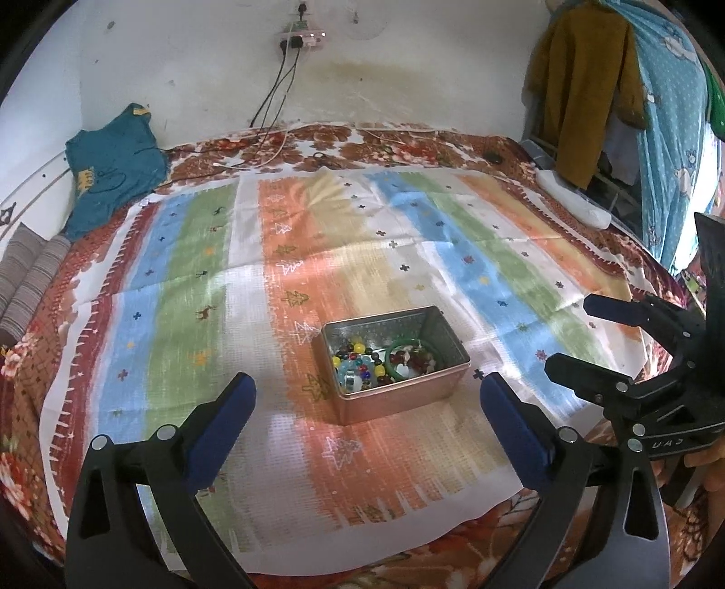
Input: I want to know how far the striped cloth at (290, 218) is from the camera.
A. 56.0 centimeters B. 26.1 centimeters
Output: A
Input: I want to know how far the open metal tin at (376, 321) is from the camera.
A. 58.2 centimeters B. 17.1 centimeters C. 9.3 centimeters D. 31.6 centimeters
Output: D
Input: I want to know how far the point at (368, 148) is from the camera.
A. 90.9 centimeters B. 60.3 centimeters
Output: A
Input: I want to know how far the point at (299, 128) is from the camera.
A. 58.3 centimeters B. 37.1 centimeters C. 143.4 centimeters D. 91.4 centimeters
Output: D
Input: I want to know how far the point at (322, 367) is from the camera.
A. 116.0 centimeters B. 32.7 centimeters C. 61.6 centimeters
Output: B
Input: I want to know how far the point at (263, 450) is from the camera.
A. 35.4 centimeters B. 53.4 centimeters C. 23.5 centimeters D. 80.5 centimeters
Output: C
